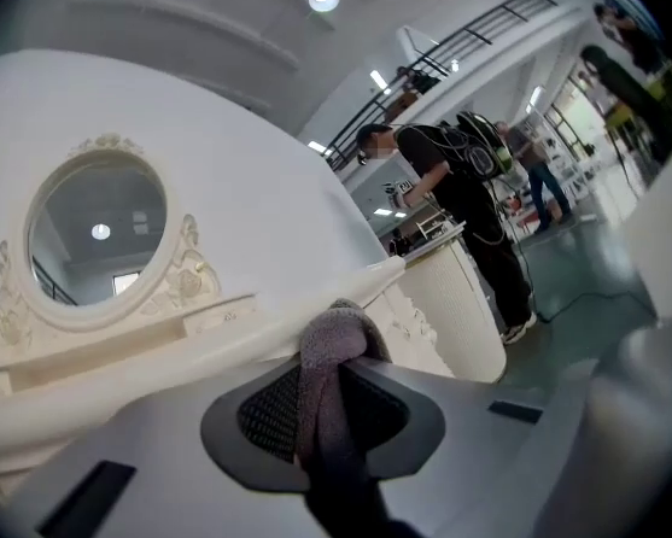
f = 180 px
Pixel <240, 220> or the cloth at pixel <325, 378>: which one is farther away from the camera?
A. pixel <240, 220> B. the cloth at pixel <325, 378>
A
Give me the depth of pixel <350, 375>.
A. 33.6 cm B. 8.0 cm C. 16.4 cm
B
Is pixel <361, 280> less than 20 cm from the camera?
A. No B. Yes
B
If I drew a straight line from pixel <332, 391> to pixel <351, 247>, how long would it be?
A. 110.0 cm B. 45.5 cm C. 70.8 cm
A
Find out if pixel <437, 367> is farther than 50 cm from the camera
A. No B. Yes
A
